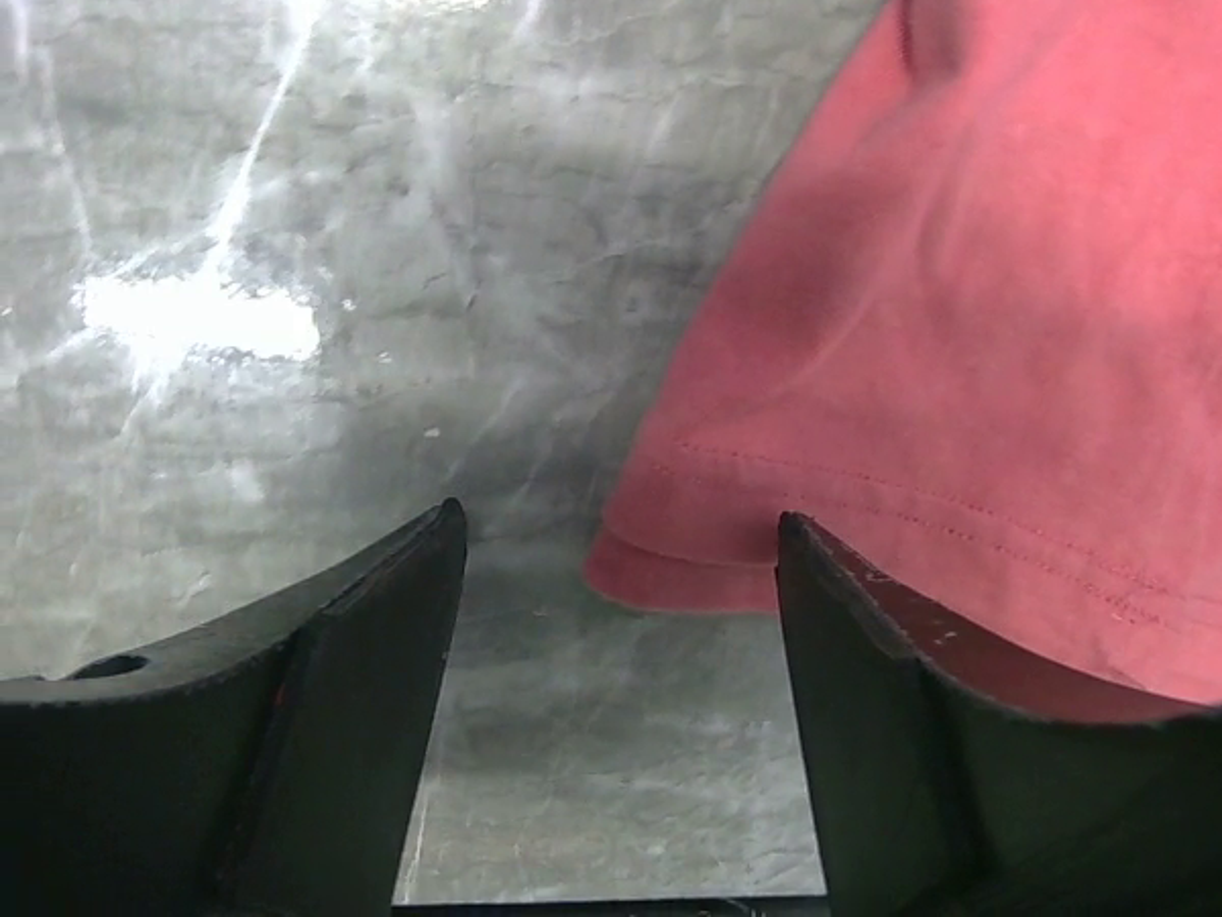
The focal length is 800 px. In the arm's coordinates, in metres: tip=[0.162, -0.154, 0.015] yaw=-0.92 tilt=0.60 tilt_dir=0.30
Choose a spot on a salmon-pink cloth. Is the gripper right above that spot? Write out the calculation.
Salmon-pink cloth: pixel (992, 341)
Spot straight below the gripper: (609, 509)
Gap right in the image ~ 0.076 m
Gap up in the image ~ 0.032 m
Image right, in the arm's axes = (cos(yaw), sin(yaw)) = (cos(-0.92), sin(-0.92)) = (0.606, -0.796)
Image up, in the arm's axes = (-sin(yaw), cos(yaw)) = (0.796, 0.606)
Move = gap right * image right + gap up * image up = 0.076 * (0.606, -0.796) + 0.032 * (0.796, 0.606) = (0.072, -0.041) m
Target = tip + move = (0.162, -0.154) + (0.072, -0.041) = (0.234, -0.195) m
Distance to move = sqrt(0.072**2 + (-0.041)**2) = 0.083 m
Lined up (within 0.02 m)? 0.083 >= 0.02, so no
